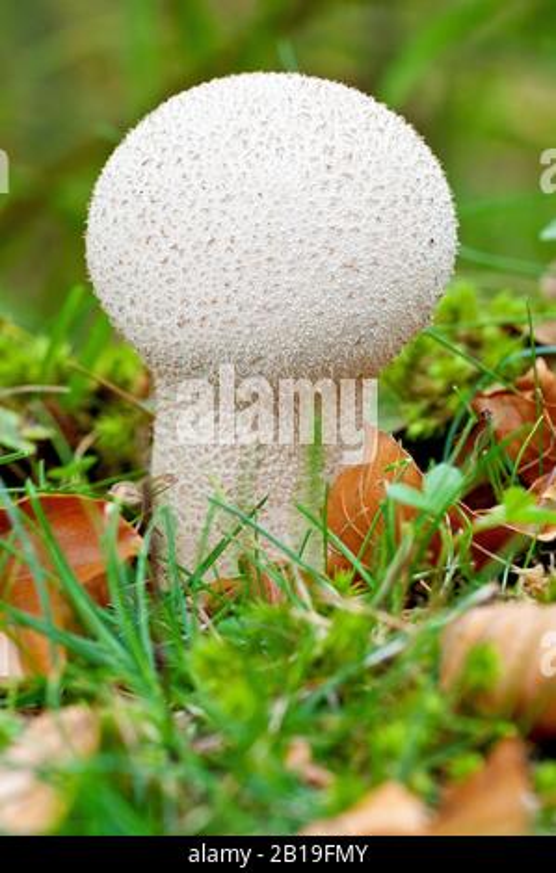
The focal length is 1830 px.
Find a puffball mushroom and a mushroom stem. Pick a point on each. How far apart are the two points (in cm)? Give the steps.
Puffball mushroom: pixel (263, 266), depth ≈ 27.7 cm
Mushroom stem: pixel (237, 476), depth ≈ 30.6 cm
Offset across the image ≈ 3.3 cm
Depth offset = 30.6 − 27.7 = 2.9 cm
Total distance = √(offset across the image² + depth offset²) = √(3.3² + 2.9²) = 4.4 cm
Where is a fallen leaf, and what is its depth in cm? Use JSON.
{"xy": [367, 498], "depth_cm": 29.1}
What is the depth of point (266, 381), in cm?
29.2
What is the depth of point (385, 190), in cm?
28.2
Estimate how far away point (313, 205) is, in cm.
27.7
